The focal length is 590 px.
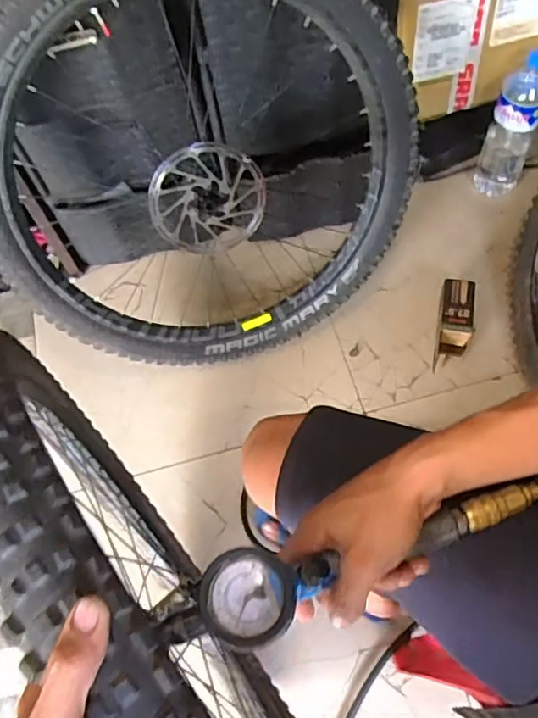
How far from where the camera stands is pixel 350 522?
39.9cm

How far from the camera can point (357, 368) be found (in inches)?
44.79

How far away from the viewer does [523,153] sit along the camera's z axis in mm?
1233

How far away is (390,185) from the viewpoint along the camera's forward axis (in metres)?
0.986

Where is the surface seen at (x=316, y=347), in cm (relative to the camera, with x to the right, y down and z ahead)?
(9.2, -2.2, 114.0)

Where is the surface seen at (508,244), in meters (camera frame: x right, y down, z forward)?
(0.494, -0.235, 1.227)

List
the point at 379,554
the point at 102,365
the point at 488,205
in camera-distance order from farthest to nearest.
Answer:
the point at 488,205
the point at 102,365
the point at 379,554

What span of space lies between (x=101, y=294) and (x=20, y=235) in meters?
0.369

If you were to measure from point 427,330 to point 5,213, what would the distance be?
31.11 inches

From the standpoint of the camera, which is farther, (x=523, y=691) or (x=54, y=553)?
(x=523, y=691)

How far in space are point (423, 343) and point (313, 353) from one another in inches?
8.76

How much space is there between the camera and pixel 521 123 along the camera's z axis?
1.111m

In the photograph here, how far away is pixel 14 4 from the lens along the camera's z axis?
2.311ft

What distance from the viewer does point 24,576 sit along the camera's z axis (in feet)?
1.026

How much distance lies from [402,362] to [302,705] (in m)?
0.614

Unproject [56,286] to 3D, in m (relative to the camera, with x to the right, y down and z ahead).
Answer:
(-0.348, -0.117, 0.966)

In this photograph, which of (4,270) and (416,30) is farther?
(416,30)

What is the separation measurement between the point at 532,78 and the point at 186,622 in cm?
110.6

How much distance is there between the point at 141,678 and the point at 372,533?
0.557ft

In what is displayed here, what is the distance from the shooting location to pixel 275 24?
92.5cm

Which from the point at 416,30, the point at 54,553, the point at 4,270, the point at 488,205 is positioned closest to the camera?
the point at 54,553

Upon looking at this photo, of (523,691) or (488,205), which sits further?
(488,205)

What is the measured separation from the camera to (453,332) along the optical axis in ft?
3.522
